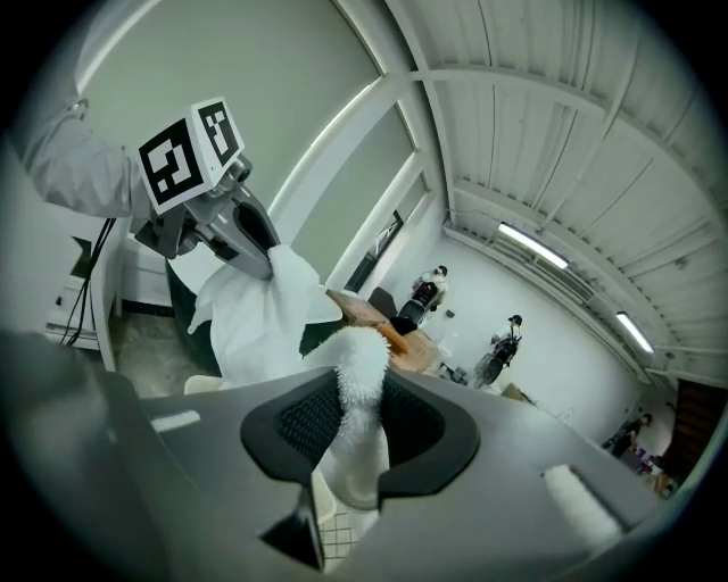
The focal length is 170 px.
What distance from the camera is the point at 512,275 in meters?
2.82

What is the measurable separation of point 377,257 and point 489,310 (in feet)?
8.09

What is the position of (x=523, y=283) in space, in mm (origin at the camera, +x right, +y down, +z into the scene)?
(3087, 5, 2684)

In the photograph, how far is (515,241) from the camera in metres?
2.49

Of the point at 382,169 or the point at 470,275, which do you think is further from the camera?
the point at 470,275

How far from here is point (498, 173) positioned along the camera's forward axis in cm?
158.1

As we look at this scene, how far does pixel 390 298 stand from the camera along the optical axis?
2.03 metres

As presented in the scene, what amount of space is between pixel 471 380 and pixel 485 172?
3226 mm

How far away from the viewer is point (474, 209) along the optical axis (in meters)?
2.56

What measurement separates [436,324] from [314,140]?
11.697 feet

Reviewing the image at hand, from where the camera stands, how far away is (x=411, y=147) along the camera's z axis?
5.568ft

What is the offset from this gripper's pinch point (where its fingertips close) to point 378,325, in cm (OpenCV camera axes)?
(10.9, 34.8, 148.4)

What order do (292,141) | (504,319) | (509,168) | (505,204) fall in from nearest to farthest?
(292,141), (509,168), (505,204), (504,319)

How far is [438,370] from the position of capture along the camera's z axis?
2.95 m

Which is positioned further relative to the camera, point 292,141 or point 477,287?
point 477,287

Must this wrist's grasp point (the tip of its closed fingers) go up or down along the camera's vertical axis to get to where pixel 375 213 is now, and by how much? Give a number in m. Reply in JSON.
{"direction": "up", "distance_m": 0.862}

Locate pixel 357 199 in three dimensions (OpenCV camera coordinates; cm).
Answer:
(-10.0, -86.6, 165.7)

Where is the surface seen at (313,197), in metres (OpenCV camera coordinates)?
(-0.400, -0.639, 1.157)

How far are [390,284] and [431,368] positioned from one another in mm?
1744

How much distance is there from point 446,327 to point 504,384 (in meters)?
1.67

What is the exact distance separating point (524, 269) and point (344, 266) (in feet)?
10.25

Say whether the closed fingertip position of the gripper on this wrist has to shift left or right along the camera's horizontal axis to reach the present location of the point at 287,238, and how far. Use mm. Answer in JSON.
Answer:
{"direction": "left", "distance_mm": 594}

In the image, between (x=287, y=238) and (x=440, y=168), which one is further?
(x=440, y=168)

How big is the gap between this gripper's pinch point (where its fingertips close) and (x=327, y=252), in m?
1.76

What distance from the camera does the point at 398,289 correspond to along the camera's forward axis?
11.311ft

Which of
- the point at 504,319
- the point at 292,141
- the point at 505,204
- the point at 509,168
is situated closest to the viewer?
the point at 292,141

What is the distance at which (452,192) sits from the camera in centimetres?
233.0
